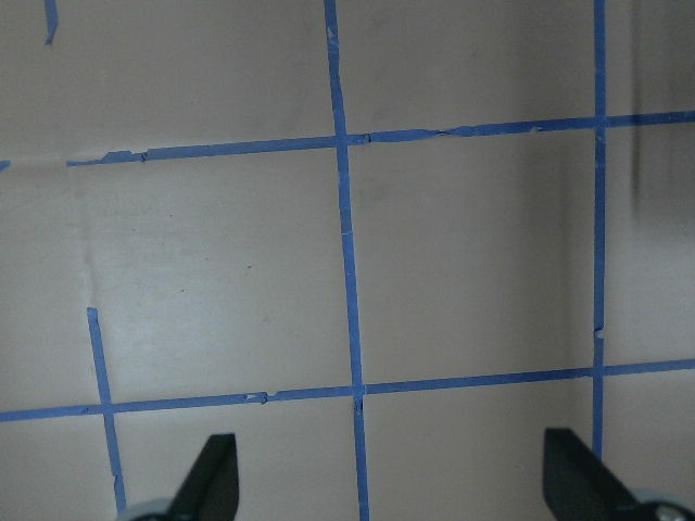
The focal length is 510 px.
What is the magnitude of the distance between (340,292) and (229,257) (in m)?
0.109

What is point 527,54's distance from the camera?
1.482ft

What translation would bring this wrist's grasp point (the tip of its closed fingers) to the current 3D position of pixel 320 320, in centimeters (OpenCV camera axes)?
(-4.0, 0.0, 32.6)

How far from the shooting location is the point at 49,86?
17.63 inches

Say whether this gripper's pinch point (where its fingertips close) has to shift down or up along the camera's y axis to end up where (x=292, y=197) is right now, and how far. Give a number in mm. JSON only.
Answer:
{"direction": "up", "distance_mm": 117}

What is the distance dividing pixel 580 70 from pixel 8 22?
1.671 feet

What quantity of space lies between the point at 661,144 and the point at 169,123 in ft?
1.482

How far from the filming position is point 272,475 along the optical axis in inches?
20.09

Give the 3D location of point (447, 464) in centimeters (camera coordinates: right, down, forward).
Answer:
(9.9, 20.6, 51.2)

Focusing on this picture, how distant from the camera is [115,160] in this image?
45.9cm

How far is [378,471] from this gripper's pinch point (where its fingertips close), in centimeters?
38.5

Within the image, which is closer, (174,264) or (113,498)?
(174,264)

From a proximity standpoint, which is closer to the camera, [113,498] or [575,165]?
[575,165]

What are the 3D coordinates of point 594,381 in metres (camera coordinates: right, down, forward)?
(0.243, 0.120, 0.502)

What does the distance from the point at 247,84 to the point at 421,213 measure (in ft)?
0.645

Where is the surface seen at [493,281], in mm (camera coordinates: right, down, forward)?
(137, 20, 483)

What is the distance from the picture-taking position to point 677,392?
1.658 ft

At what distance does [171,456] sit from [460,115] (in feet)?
1.422

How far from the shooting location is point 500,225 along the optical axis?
1.559ft

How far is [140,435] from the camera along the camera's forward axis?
0.501 meters

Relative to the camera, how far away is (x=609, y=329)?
494 millimetres

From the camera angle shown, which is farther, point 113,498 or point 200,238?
point 113,498

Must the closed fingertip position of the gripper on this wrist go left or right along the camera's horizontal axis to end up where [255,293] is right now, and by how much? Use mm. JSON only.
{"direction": "left", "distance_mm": 101}

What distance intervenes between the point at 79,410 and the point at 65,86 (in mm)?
307

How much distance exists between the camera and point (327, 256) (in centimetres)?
47.6
